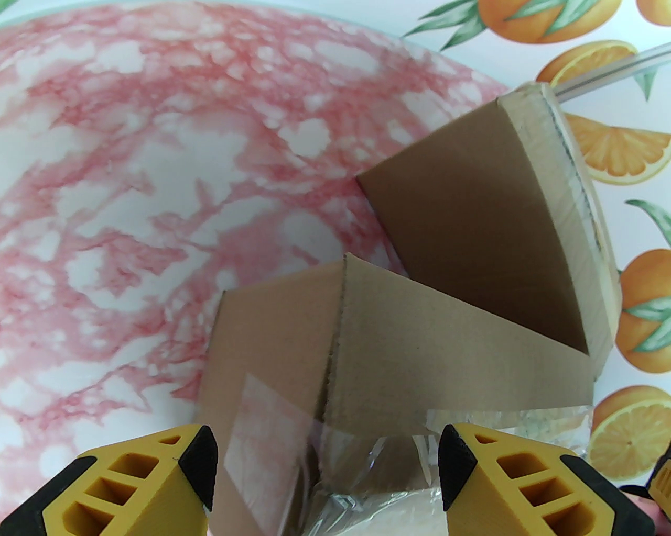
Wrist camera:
Input: What distance is the spot at pixel 472,430 from the camera at, in inches? Number only.
Output: 3.2
Input: Which is more close to camera, the spot at pixel 222,271 or the spot at pixel 510,417?
Output: spot at pixel 510,417
Input: What's the length of the vector from the spot at pixel 237,87 to the spot at pixel 87,378, in inches? Number only.
Output: 10.2
Input: Give the depth of the spot at pixel 237,87 relative to the camera. Measure in inches. Number only.
Output: 10.6
Input: Camera distance of the spot at pixel 417,15, in inches? Number only.
Output: 14.5
Input: How far into the scene is the spot at pixel 87,378, counting from the camera, in inches? Number only.
Output: 7.4
Input: Estimate how far from the lens the spot at pixel 403,503 is. Measure in inches. Number only.
Output: 3.7
Input: Using depth, how far is the spot at pixel 403,503 from the spot at pixel 222,271, in inches? Number only.
Output: 7.8
